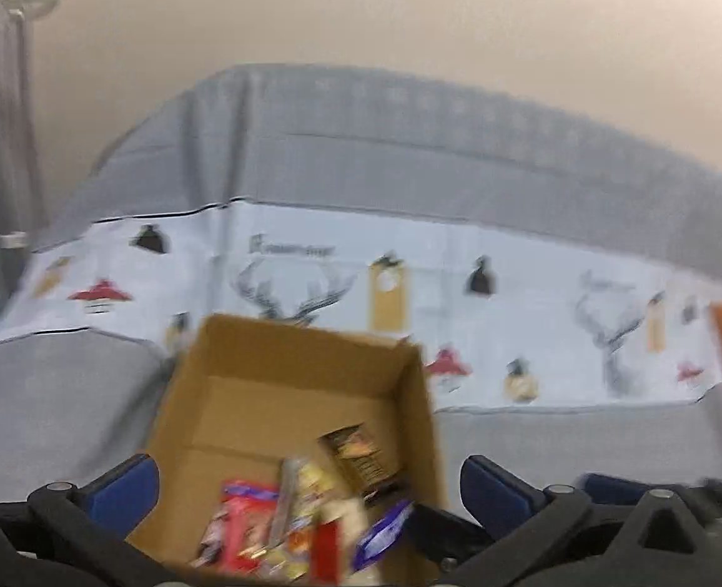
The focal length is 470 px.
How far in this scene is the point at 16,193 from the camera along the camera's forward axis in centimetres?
79.1

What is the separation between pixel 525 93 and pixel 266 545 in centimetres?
92.3

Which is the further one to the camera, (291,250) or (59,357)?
(291,250)

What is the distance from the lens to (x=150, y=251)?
0.63 meters

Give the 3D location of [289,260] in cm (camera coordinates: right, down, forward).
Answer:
(-11.0, -5.2, 71.8)

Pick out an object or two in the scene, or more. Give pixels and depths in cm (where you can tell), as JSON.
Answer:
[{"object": "open cardboard box", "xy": [200, 379]}, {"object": "red packet", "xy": [241, 519], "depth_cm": 42.0}, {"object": "white printed cloth", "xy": [512, 304], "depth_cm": 78.2}, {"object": "dark brown packet", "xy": [356, 453], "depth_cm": 53.8}]

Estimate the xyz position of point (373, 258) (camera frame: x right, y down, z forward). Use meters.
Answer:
(0.021, -0.055, 0.743)

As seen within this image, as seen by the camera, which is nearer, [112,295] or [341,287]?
[112,295]

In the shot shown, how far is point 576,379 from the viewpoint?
760 millimetres

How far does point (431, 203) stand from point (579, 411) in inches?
17.07

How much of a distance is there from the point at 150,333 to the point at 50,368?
0.14 metres

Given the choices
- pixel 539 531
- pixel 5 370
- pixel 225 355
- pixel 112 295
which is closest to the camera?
pixel 539 531

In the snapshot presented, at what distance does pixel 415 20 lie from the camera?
2.633 feet

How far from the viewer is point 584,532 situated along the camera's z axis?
76mm

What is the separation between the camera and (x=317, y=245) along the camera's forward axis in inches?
28.74

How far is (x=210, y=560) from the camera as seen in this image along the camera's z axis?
377 millimetres

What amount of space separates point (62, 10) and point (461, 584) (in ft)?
3.77

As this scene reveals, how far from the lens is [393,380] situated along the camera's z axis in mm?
622
